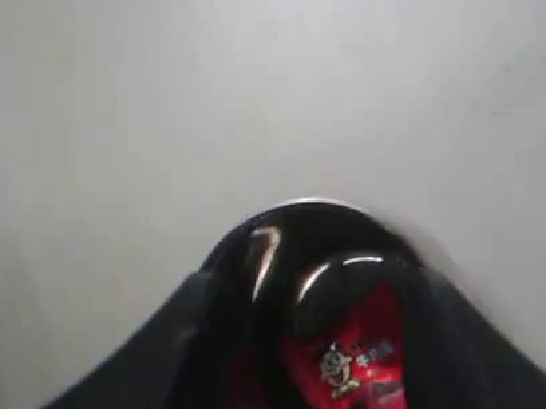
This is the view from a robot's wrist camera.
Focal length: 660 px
Operator: Which one is less deep in the scene, the spot at (287, 238) or the spot at (154, 401)?
Robot: the spot at (154, 401)
Operator: The spot at (201, 36): less than 700 mm from camera?
Robot: yes
Operator: At what distance from the camera does the spot at (499, 71) appear?
Robot: 225 mm
